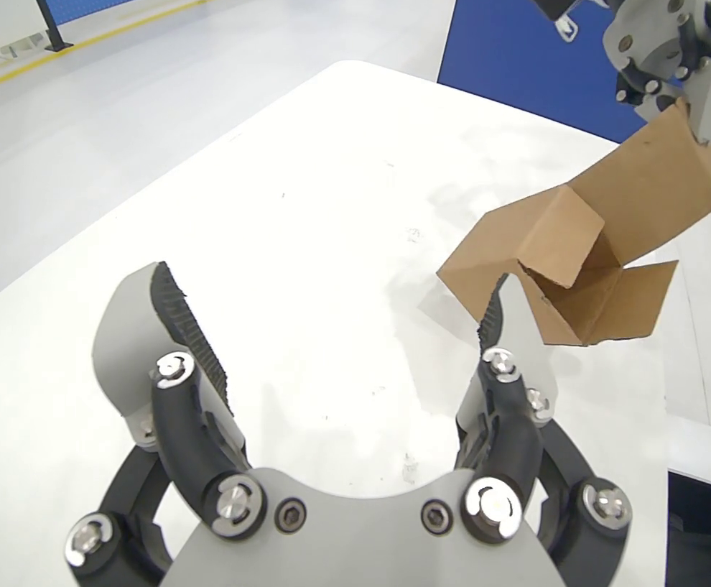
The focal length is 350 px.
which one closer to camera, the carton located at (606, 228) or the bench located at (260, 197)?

The carton

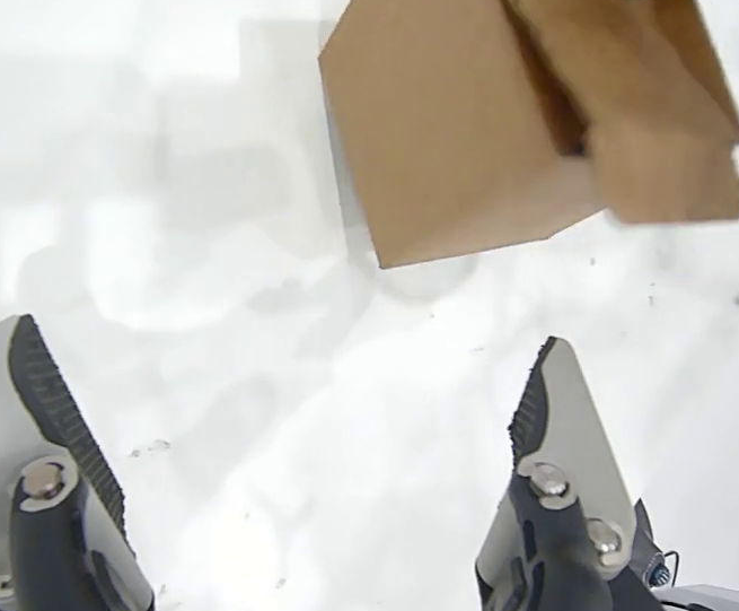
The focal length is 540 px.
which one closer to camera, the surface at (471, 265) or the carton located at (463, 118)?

The carton located at (463, 118)

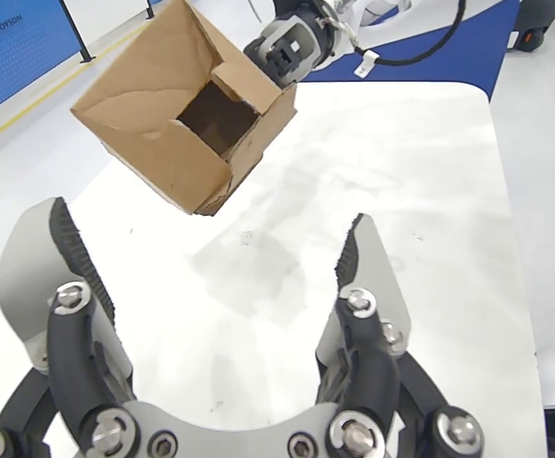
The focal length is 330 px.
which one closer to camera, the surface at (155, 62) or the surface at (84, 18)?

The surface at (155, 62)

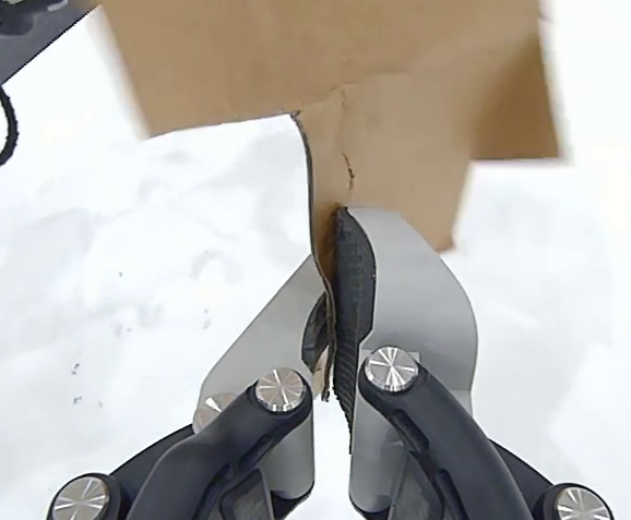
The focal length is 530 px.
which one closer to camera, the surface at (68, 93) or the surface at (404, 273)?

The surface at (404, 273)

